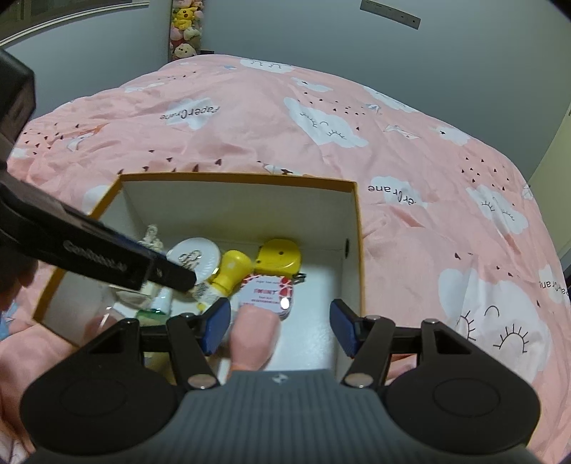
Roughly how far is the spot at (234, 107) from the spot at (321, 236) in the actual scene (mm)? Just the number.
407
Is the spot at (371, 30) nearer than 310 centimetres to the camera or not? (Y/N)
Y
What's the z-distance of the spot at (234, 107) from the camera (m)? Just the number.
0.556
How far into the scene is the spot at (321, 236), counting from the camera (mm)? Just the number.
329
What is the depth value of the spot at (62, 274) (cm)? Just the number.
21.4
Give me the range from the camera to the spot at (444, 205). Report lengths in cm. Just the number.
52.9
